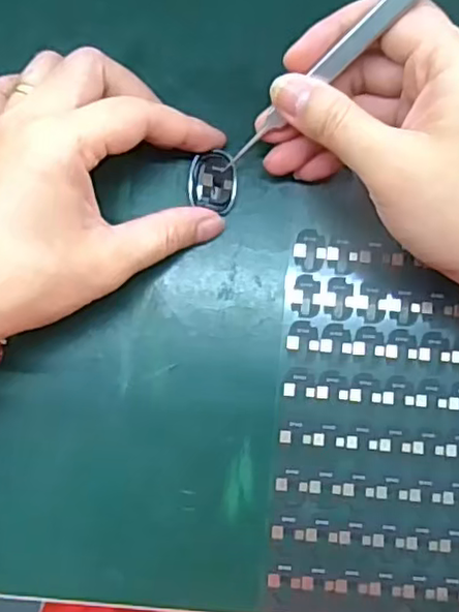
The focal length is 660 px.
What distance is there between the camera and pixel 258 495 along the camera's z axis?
0.29 m

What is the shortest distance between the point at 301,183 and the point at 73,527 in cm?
18.5

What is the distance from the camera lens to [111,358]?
29.2 cm

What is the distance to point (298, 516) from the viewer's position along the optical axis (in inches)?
11.31

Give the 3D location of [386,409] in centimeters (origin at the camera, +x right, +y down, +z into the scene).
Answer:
(7.0, 4.6, 29.1)

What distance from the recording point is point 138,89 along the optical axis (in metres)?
0.28

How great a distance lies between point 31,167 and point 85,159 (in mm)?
20

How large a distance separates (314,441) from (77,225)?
0.452 feet

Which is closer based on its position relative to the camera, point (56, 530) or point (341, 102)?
point (341, 102)

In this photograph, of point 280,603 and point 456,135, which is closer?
point 456,135

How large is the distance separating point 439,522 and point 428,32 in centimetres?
20.2

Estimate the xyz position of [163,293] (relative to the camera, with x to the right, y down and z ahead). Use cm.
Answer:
(-2.9, -0.6, 29.4)

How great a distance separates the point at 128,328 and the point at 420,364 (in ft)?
0.43

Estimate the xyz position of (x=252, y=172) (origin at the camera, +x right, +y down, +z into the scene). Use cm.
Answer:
(1.1, -6.1, 29.9)

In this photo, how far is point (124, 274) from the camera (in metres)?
0.26

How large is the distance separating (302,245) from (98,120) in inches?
4.13

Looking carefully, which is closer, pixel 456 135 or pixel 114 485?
pixel 456 135

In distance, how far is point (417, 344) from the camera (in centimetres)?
29.4

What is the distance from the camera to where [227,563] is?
28.5 cm

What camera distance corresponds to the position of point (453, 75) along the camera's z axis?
0.754 ft

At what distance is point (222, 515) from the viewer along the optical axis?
0.29 metres
